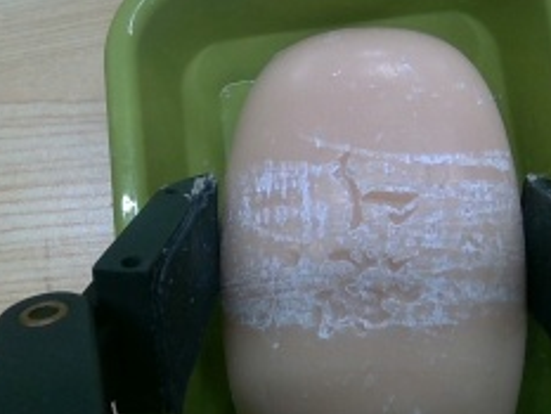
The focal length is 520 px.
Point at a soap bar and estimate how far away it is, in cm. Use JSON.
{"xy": [374, 294], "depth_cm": 7.6}
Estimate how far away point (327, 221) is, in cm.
7.8
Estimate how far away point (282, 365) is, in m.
0.08
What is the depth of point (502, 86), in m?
0.12
